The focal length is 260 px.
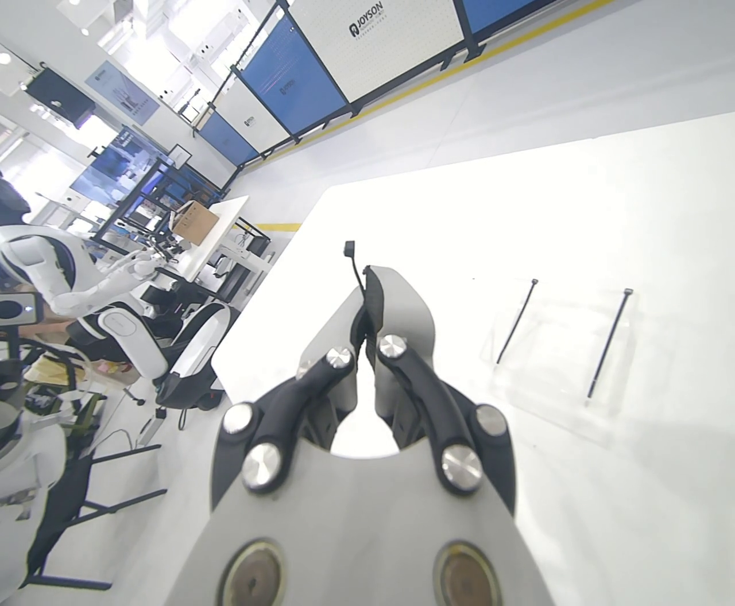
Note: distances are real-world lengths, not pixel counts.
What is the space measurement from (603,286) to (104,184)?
5228 millimetres

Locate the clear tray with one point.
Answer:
(564, 372)

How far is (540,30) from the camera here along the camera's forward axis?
157.0 cm

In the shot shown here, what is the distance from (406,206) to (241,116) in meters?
4.22

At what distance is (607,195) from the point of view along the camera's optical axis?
11.25 inches

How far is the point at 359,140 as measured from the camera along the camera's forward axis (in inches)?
93.64

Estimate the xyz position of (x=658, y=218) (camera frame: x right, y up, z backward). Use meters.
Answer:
(0.261, 0.062, -0.246)

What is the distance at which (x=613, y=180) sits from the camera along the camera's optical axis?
0.29m

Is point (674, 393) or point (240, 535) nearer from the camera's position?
point (240, 535)

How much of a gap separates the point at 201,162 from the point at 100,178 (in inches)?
48.67

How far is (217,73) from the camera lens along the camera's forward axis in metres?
3.73

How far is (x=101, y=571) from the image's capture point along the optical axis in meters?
1.74

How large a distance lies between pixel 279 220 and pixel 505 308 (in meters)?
2.77

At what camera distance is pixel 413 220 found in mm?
459

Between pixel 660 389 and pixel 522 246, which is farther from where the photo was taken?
pixel 522 246

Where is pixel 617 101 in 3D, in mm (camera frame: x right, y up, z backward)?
(981, 771, -1083)

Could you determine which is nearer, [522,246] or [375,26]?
[522,246]

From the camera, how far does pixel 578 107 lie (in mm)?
1183
